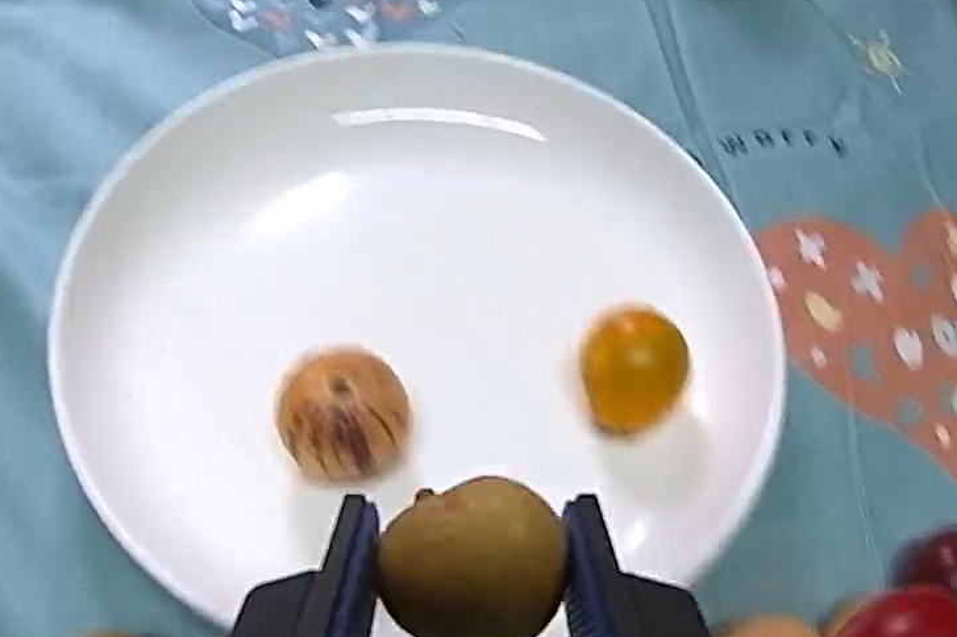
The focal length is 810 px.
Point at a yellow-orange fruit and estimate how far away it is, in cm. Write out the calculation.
Position in the image: (633, 371)
Edges: (616, 308), (652, 426)
Span in pixels = √((652 − 616)² + (426 − 308)²) = 123 px
Actual span ≈ 4.1 cm
Distance from the camera = focal length × actual span ÷ span in pixels = 810 × 4.1 ÷ 123 = 27.0 cm
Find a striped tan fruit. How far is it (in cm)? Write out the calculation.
Position in the image: (341, 413)
Edges: (312, 353), (375, 479)
Span in pixels = √((375 − 312)² + (479 − 353)²) = 141 px
Actual span ≈ 4.3 cm
Distance from the camera = focal length × actual span ÷ span in pixels = 810 × 4.3 ÷ 141 = 24.7 cm
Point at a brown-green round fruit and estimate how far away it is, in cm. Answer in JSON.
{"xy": [469, 563], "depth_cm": 10.6}
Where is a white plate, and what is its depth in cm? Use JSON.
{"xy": [231, 211], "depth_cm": 31.0}
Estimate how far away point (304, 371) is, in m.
0.244
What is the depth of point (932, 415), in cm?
30.3
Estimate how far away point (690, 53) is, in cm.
41.7
